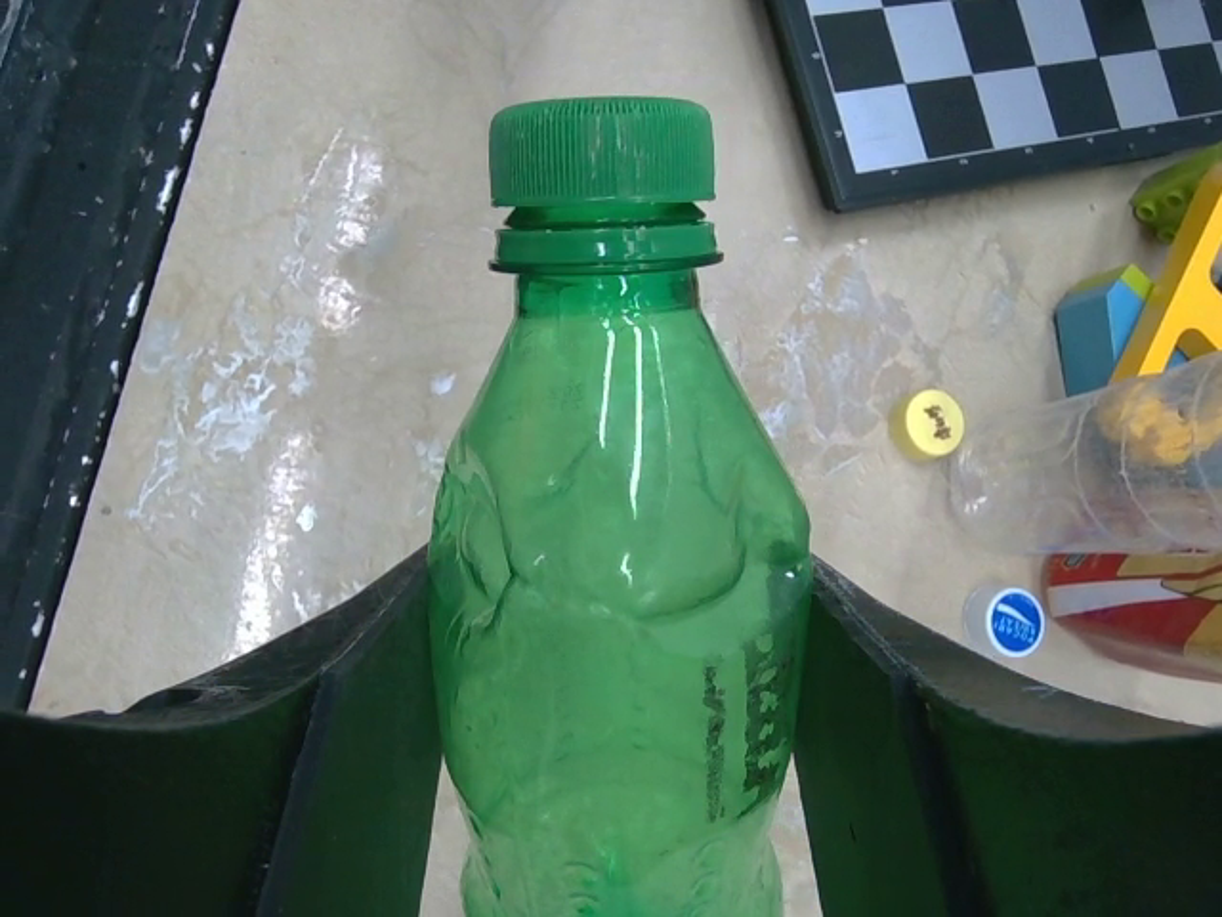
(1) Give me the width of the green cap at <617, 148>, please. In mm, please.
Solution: Approx. 11 millimetres.
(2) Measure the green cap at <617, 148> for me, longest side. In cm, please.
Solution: Approx. 2.8 centimetres.
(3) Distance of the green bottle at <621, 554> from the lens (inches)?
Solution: Approx. 3.7 inches.
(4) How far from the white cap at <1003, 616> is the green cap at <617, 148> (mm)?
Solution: Approx. 295 millimetres.
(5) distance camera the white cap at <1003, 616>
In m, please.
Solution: Approx. 0.314 metres.
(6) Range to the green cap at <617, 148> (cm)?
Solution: Approx. 8.7 centimetres.
